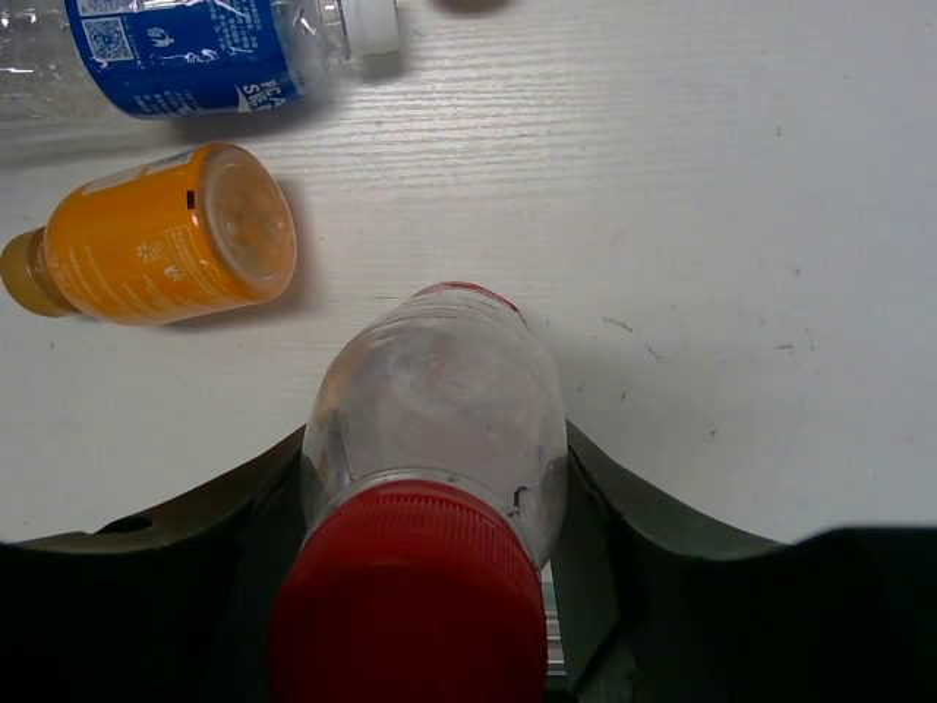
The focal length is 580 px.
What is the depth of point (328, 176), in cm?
26.9
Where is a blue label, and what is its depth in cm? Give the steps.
Pixel: (177, 57)
Edge pixels: (82, 58), (286, 58)
Span in pixels = 286 - 82 = 204 px
True span ~ 7.1 cm
Depth = focal length * true span / span in pixels = 580 * 7.1 / 204 = 20.2 cm
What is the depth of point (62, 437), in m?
0.298
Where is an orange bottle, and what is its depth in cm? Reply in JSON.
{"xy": [186, 235], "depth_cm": 20.4}
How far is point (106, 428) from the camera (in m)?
0.297
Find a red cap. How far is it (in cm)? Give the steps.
Pixel: (412, 599)
Edge pixels: (280, 591), (540, 591)
Span in pixels = 540 - 280 = 260 px
True span ~ 3.7 cm
Depth = focal length * true span / span in pixels = 580 * 3.7 / 260 = 8.3 cm
